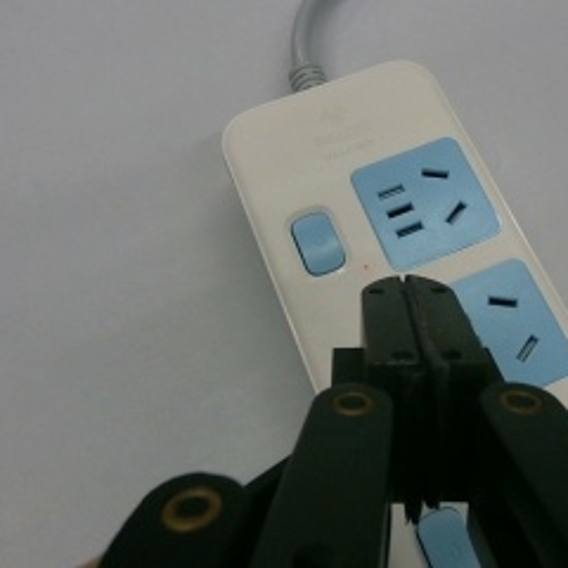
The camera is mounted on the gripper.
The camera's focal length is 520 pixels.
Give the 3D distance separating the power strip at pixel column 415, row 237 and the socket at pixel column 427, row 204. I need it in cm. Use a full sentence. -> Measured in 3D, the distance from the power strip to the socket is 1.1 cm.
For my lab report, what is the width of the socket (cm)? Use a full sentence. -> A gripper closing on the socket needs an opening of about 3.4 cm.
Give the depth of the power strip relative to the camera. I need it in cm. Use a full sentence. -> The distance from the camera to the power strip is 14.5 cm.
